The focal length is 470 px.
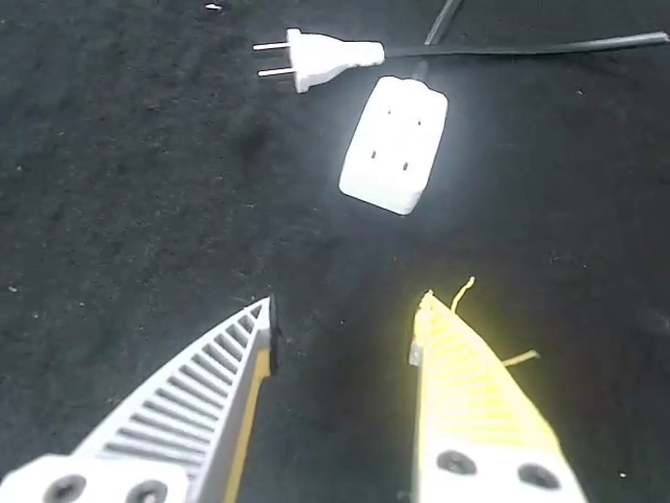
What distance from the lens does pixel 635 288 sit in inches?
7.32

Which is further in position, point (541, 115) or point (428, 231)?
point (541, 115)

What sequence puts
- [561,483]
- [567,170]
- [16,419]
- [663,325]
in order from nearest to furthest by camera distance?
[561,483]
[16,419]
[663,325]
[567,170]

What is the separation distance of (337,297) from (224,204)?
5.6 cm

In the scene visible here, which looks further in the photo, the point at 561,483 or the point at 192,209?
the point at 192,209

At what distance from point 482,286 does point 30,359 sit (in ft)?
0.524

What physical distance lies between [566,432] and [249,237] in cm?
13.1

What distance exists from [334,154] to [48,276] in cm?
11.4

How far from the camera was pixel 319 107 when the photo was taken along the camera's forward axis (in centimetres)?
20.0

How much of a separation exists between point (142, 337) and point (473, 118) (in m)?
0.159

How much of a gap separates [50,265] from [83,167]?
0.129 ft

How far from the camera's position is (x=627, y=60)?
22.6 cm

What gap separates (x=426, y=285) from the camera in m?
0.178

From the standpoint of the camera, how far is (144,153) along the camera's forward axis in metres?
0.186

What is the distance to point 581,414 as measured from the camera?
16.7 cm

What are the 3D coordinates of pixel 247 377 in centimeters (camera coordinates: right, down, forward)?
(-1.6, 2.8, 9.9)

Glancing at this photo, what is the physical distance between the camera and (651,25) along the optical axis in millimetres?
235

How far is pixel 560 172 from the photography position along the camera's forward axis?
7.93 inches

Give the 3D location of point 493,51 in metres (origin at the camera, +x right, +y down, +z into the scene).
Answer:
(0.077, -0.087, 0.216)

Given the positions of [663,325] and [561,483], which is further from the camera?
[663,325]

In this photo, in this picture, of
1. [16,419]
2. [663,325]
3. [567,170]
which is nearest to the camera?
[16,419]

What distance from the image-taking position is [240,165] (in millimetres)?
188

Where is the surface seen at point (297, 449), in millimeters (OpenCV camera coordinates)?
(-8, 66, 155)
